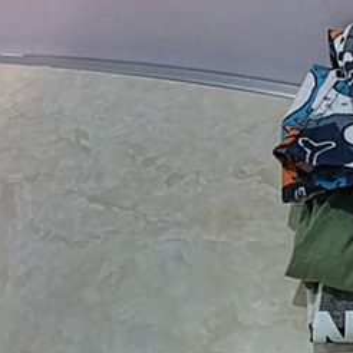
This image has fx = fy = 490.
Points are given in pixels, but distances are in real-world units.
1. What's the as-the-crow-flies distance from point column 128, row 82 to point column 237, row 207?
23.9 cm
2. What is the distance between the camera and point column 237, row 207?
41.9 cm
3. How far off is point column 22, row 211 from whoever took this picture?
46.6 cm
4. For this image, determine the depth of point column 148, row 90.
55.9 cm
5. Let me know the depth of point column 303, row 9.
46.9 cm
6. Guess how far point column 96, row 151 is from the lens.
50.4 cm
7. Estimate how far from the lens point column 128, row 82 is.
57.9 cm
